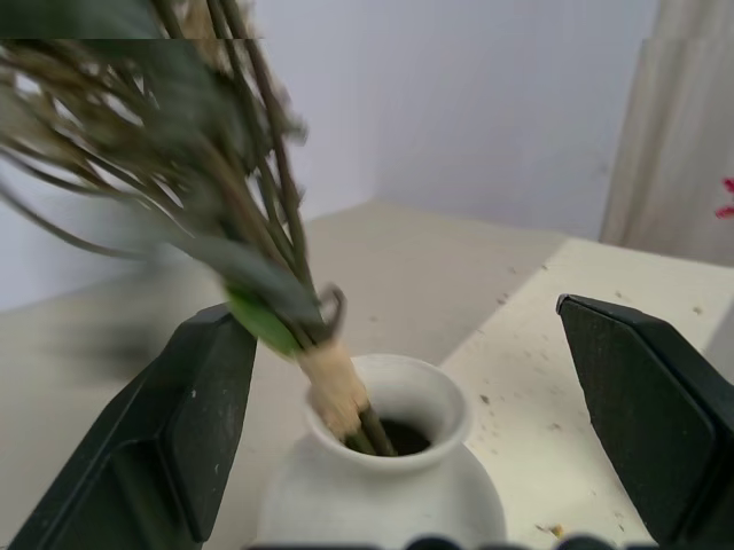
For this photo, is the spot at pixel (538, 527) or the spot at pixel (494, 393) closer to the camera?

The spot at pixel (538, 527).

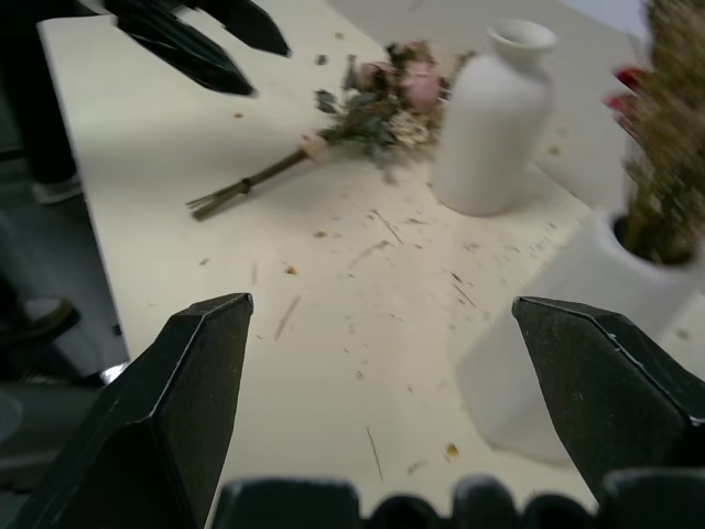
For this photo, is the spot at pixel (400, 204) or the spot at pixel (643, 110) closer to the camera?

The spot at pixel (643, 110).

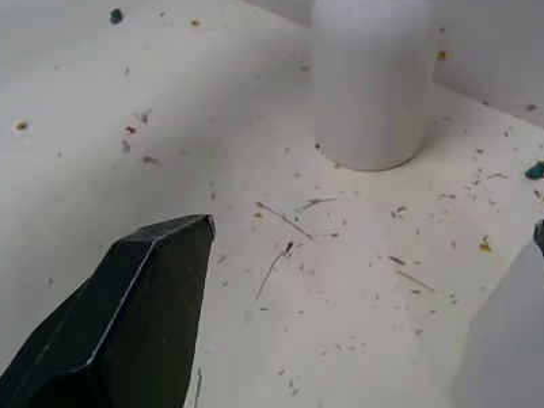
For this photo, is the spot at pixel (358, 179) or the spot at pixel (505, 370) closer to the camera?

The spot at pixel (505, 370).

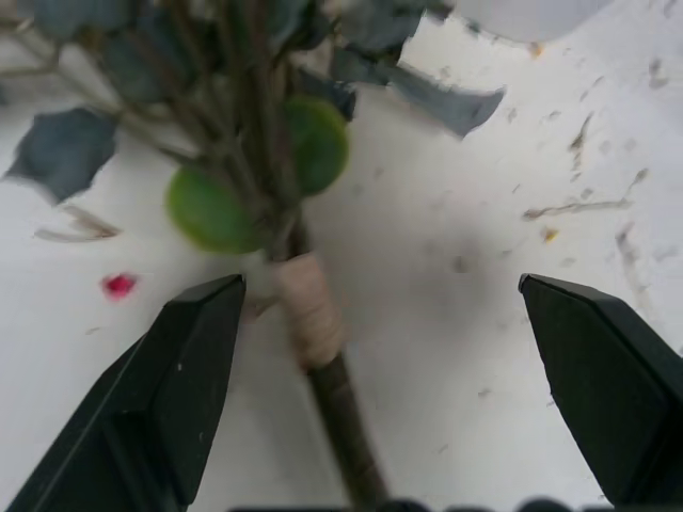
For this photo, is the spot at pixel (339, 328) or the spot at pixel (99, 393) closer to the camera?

The spot at pixel (99, 393).

